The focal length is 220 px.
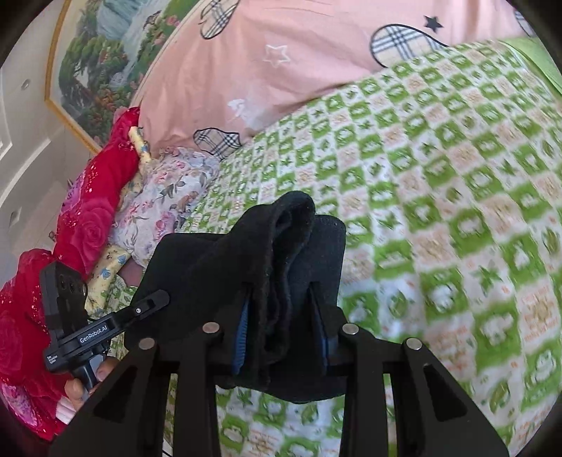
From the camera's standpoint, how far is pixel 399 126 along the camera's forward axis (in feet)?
0.869

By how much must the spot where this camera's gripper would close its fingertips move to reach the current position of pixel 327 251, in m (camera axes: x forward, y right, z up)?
(0.001, 0.029, 0.024)

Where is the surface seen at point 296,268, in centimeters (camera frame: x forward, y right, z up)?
(11.6, 1.0, -2.0)

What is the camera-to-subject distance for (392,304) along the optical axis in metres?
0.159

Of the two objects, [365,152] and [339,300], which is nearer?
[339,300]

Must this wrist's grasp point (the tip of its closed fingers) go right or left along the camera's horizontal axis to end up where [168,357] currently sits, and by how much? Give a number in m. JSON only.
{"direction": "left", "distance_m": 0.043}

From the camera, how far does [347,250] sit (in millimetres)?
224

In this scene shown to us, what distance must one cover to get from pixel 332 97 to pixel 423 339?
1.426 feet

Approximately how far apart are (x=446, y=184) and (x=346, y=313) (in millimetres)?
177

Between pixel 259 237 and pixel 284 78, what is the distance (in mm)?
438

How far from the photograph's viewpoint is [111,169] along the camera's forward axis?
534mm

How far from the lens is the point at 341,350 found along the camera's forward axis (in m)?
0.070

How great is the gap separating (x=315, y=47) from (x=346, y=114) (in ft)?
0.561

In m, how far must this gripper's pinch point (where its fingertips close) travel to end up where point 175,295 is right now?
0.122

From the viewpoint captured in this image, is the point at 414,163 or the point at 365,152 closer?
the point at 414,163

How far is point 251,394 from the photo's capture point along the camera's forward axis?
18.3 centimetres

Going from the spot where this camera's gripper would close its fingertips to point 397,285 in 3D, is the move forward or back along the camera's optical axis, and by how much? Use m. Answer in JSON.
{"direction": "forward", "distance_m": 0.034}

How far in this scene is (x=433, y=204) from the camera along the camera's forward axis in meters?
0.184

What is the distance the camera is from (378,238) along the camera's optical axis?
0.210m

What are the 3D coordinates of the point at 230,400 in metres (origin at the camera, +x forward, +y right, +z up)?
(0.188, -0.055, -0.195)

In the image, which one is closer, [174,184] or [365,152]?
[365,152]

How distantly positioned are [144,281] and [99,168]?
59.2 cm

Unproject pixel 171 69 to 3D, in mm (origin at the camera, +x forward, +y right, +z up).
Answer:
(427, -305, 459)

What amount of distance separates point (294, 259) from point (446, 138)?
0.265 metres

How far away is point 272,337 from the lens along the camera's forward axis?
0.320 feet

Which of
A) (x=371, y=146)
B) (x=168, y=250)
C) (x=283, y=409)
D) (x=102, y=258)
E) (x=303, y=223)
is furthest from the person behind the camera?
(x=102, y=258)

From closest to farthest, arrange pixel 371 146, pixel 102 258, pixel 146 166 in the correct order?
1. pixel 371 146
2. pixel 102 258
3. pixel 146 166
